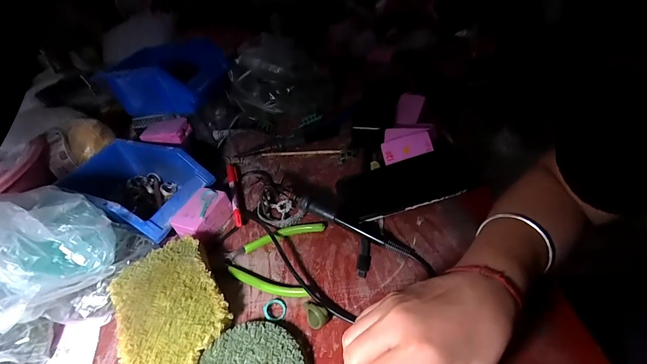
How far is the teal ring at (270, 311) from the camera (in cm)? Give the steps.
Endpoints: (262, 309), (287, 309)
Actual size ~ 2.5 cm
Size in pixels = 287 - 262 = 25 px
Focal length ~ 300 px
Depth = focal length * actual size / size in pixels = 300 * 2.5 / 25 = 30.0 cm
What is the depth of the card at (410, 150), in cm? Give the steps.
Endpoints: (382, 155), (430, 139)
Actual size ~ 7.3 cm
Size in pixels = sqrt((430 - 382)**2 + (155 - 139)**2) = 51 px
Depth = focal length * actual size / size in pixels = 300 * 7.3 / 51 = 42.9 cm
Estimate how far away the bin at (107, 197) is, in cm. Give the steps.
Endpoints: (61, 179), (163, 240)
Actual size ~ 17.3 cm
Size in pixels = sqrt((163 - 61)**2 + (240 - 179)**2) = 119 px
Depth = focal length * actual size / size in pixels = 300 * 17.3 / 119 = 43.6 cm
